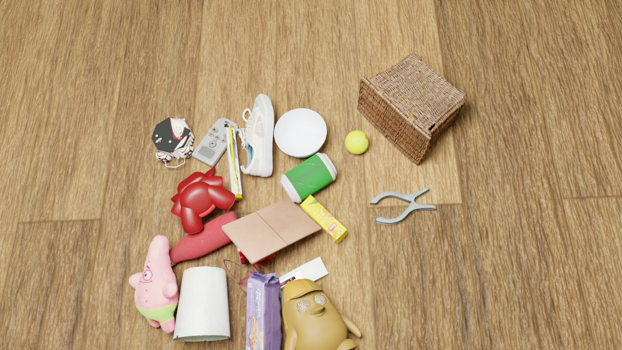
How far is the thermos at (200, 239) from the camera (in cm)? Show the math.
Edges: (169, 255), (237, 218)
Actual size parallel to the image plane: about 20.4 cm
Size in pixels = sqrt((237 - 169)^2 + (255 - 218)^2) = 77 px
Focal length: about 450 px
Distance from the camera = focal length * actual size / size in pixels = 450 * 20.4 / 77 = 119.2 cm
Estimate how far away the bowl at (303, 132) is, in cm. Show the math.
Edges: (273, 132), (327, 132)
Actual size parallel to the image plane: about 15.0 cm
Size in pixels = 327 - 273 = 54 px
Distance from the camera = focal length * actual size / size in pixels = 450 * 15.0 / 54 = 125.0 cm
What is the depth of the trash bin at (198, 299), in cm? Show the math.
Edges: (202, 266), (202, 341)
Actual size parallel to the image plane: about 18.5 cm
Size in pixels = 341 - 266 = 75 px
Distance from the camera = focal length * actual size / size in pixels = 450 * 18.5 / 75 = 111.0 cm
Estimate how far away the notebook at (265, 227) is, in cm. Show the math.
Edges: (236, 245), (304, 211)
Actual size parallel to the image plane: about 19.4 cm
Size in pixels = sqrt((304 - 236)^2 + (245 - 211)^2) = 76 px
Distance from the camera = focal length * actual size / size in pixels = 450 * 19.4 / 76 = 114.9 cm
